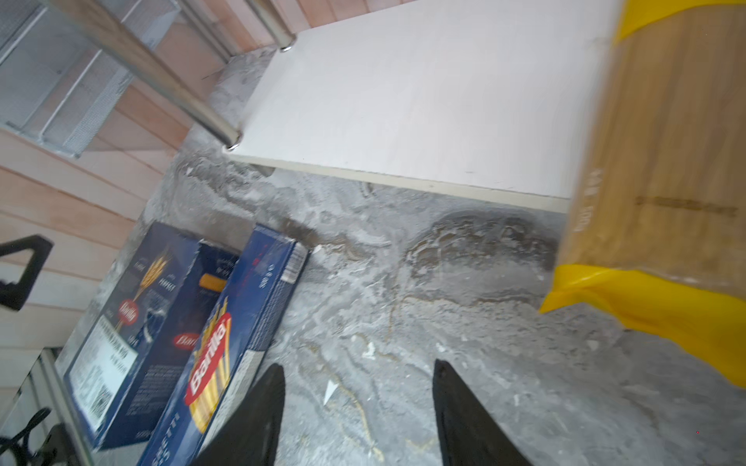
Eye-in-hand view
Question: Along the approach vector, what's the offset from the TCP to the slim Barilla box located at (125, 369)?
A: 8.6 inches B: 4.2 inches C: 2.0 inches
Answer: B

Question: What's the left-right separation from the fingertips to the slim Barilla box located at (125, 369)?
A: 9.0 inches right B: 9.0 inches left
Answer: B

